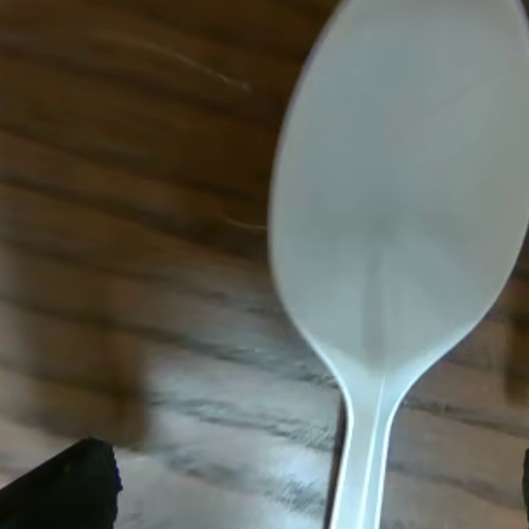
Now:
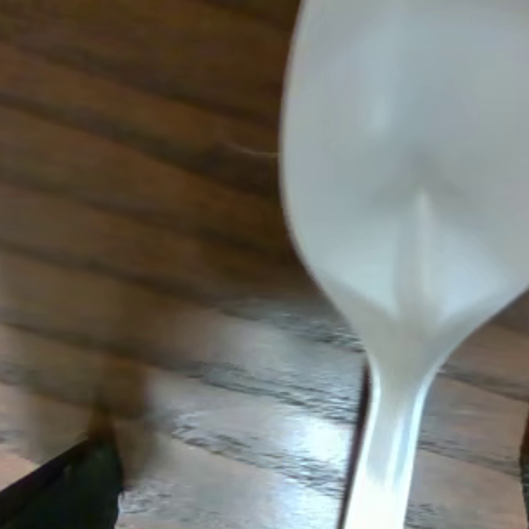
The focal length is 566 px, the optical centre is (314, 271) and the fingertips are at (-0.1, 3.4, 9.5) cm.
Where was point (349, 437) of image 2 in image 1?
[329, 463]
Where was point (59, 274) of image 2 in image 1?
[75, 329]
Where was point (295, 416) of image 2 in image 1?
[281, 446]
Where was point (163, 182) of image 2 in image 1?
[166, 250]
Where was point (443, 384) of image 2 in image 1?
[407, 413]
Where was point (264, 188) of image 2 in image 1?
[253, 254]
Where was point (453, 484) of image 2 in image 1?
[421, 502]
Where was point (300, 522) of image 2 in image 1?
out of view
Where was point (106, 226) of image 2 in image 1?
[117, 287]
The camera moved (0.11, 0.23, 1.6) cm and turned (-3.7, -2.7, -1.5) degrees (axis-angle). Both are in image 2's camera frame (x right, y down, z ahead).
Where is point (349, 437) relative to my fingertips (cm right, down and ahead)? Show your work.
In image 1: (329, 463)
Lens distortion: small
Corrected for the turn = (329, 463) rotated by (3.7, 2.7, 1.5) degrees = (351, 424)
Shift in y = 424 − 437 = -13 px
Pixels from centre = 424 − 271 = 153 px
Depth = (focal length × move down − pixels from centre × move ahead) ÷ shift = (566 × 0.23 − 153 × 1.6) ÷ (-13) = (130.18 − 244.8) ÷ (-13) = -114.62 ÷ (-13) = 8.8 cm
Right of the camera = (x − centre x) × depth ÷ focal length = (349 − 314) × 8.8 ÷ 566 = 0.5 cm
Down from the camera = (y − centre y) × depth ÷ focal length = (437 − 271) × 8.8 ÷ 566 = 2.6 cm
Offset = (right, down, depth) − fingertips = (0.5, 2.6, 8.8) − (-0.1, 3.4, 9.5) = (0.6, -0.8, -0.7) cm
Between the fingers? yes
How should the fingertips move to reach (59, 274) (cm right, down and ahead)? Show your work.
In image 1: (75, 329)
Lens distortion: small
Corrected for the turn = (75, 329) rotated by (3.7, 2.7, 1.5) degrees = (106, 286)
Shift in x = 106 − 59 = 47 px
Pixels from centre = 106 − 314 = -208 px
Depth = (focal length × move right − pixels from centre × move ahead) ÷ shift = (566 × 0.11 − (-208) × 1.6) ÷ 47 = (62.26 − (-332.8)) ÷ 47 = 395.06 ÷ 47 = 8.4 cm
Right of the camera = (x − centre x) × depth ÷ focal length = (59 − 314) × 8.4 ÷ 566 = -3.8 cm
Down from the camera = (y − centre y) × depth ÷ focal length = (274 − 271) × 8.4 ÷ 566 = 0.0 cm
Offset = (right, down, depth) − fingertips = (-3.8, 0.0, 8.4) − (-0.1, 3.4, 9.5) = (-3.7, -3.4, -1.1) cm
Between the fingers? no
